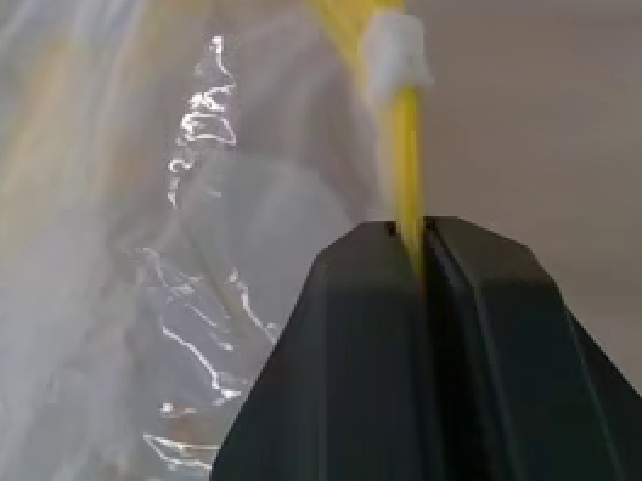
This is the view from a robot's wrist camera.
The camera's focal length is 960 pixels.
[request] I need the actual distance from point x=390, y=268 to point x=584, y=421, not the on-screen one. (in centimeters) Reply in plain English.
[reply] Somewhere around 2.2 cm.
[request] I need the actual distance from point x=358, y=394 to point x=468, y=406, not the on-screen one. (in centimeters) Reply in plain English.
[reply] Somewhere around 0.9 cm.
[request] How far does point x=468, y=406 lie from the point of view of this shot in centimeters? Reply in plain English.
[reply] The camera is 7.1 cm from point x=468, y=406.
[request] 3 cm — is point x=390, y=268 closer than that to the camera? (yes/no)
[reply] No
